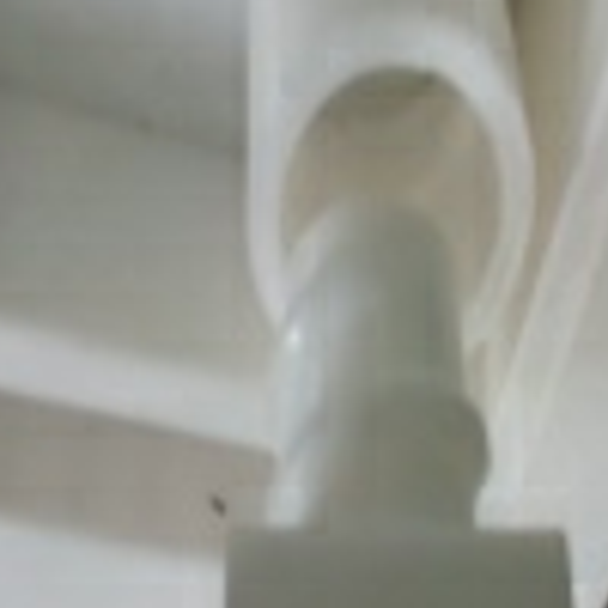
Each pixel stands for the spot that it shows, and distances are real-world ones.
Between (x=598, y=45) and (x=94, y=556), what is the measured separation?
80 mm

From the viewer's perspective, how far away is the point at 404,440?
0.08 m

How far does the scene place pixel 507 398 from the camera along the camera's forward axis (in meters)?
0.13

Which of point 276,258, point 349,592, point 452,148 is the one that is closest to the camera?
point 349,592

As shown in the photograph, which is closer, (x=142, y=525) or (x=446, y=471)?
(x=446, y=471)

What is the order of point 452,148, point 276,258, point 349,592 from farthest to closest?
1. point 452,148
2. point 276,258
3. point 349,592

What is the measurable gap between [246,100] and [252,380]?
0.083 feet

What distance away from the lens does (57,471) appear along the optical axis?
139 mm

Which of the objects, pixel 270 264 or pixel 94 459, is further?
pixel 94 459

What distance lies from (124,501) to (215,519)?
0.044 ft

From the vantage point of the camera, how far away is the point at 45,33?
13.4cm

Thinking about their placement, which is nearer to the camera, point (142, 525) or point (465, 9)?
point (465, 9)

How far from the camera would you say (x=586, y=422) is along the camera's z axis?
0.429 ft

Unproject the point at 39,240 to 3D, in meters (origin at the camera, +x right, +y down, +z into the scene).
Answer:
(-0.035, -0.005, 0.129)

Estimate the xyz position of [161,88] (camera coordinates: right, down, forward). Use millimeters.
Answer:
(-20, -17, 138)

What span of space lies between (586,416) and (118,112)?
70 mm

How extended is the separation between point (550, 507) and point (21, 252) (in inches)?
3.01

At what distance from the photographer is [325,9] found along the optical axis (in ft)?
0.36

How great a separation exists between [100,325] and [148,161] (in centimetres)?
1.9

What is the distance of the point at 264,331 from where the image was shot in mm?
131

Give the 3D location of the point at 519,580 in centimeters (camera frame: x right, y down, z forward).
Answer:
(1.7, 1.2, 7.6)

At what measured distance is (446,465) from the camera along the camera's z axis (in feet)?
0.27

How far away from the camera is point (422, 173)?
0.13 meters
